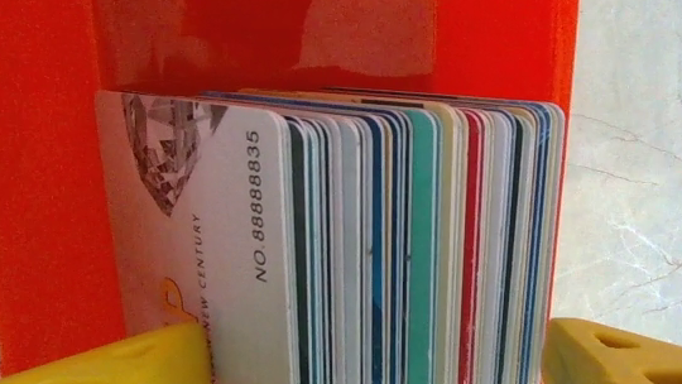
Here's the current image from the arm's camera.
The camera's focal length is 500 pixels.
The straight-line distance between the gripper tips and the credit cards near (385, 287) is 0.021 m.
